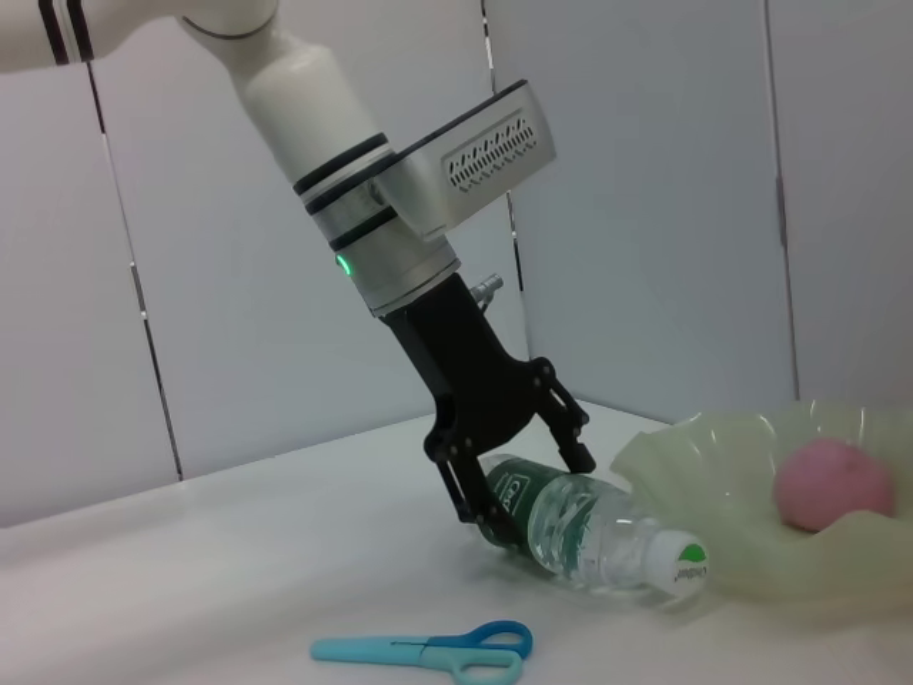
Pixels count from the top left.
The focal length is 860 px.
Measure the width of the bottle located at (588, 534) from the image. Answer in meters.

0.058

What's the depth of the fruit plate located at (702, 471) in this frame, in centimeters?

58.6

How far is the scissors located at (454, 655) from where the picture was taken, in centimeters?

44.4

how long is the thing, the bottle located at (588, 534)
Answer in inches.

5.1

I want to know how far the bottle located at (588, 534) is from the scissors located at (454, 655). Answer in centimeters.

9.9

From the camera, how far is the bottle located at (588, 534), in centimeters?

48.2

